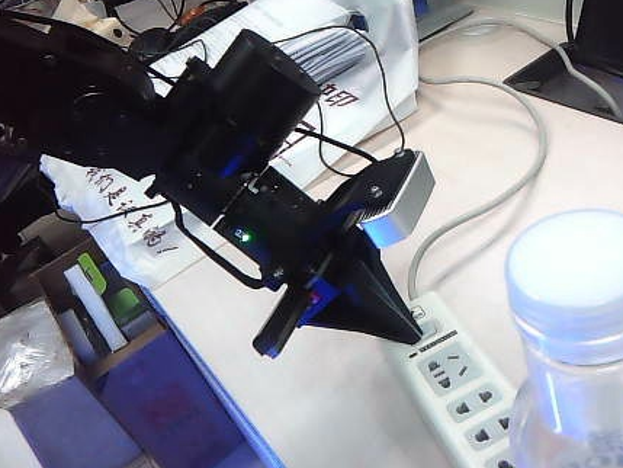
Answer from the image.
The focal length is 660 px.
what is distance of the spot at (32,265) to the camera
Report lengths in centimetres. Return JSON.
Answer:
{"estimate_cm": 202.8}
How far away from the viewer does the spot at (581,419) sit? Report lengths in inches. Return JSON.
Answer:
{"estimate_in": 7.2}
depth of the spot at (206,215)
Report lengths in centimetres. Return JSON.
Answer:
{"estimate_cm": 42.8}
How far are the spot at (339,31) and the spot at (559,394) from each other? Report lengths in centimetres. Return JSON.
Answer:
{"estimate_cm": 69.3}
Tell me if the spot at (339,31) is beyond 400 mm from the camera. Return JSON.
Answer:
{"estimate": true}
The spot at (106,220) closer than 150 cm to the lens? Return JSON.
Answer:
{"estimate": true}
